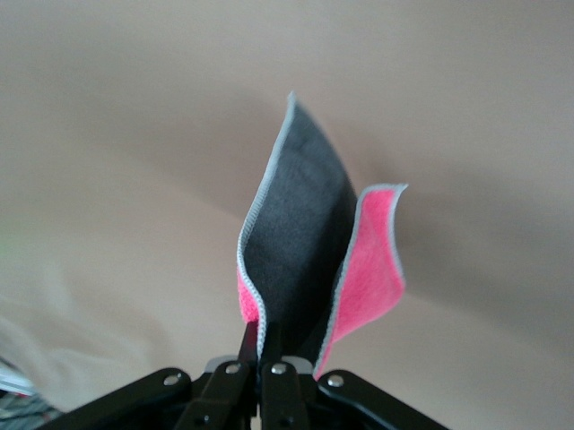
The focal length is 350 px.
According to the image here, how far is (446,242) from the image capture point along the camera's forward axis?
1.304ft

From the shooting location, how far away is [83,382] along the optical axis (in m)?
0.700

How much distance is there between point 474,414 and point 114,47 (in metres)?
0.672

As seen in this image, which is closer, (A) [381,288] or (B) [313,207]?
(B) [313,207]

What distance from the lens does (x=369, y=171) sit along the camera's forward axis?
39.3 cm

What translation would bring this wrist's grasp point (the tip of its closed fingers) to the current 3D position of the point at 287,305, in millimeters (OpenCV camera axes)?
(10, -16, 6)

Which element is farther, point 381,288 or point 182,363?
point 182,363

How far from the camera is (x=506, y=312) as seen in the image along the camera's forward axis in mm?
406

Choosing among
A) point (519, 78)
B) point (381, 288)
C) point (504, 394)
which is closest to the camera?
point (381, 288)

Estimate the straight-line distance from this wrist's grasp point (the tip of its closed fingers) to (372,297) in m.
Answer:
0.074

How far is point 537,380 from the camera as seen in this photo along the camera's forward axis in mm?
426

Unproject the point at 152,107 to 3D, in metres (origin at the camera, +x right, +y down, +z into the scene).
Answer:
(-0.174, -0.138, 0.439)

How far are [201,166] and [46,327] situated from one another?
0.508m

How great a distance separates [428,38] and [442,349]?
369mm

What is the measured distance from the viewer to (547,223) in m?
0.361

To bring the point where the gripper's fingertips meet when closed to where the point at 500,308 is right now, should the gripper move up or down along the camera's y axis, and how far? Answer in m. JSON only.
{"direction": "down", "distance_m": 0.049}

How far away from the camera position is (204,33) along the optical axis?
1.273ft

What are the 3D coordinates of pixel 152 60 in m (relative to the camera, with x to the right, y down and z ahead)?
(-0.164, -0.188, 0.416)

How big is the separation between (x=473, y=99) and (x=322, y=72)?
0.508 ft

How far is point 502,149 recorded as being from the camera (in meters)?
0.348

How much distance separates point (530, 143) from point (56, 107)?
1.923 ft

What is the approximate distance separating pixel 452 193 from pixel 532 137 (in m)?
0.089

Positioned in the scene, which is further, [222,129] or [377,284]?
[222,129]

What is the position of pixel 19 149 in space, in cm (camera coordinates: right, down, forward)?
(-41.2, -10.3, 52.5)

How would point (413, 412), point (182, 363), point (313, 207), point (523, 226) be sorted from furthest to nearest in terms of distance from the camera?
point (182, 363) → point (523, 226) → point (313, 207) → point (413, 412)

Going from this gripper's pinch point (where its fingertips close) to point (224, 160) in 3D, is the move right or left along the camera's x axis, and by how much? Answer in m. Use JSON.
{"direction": "left", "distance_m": 0.070}

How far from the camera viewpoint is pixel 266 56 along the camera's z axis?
0.379m
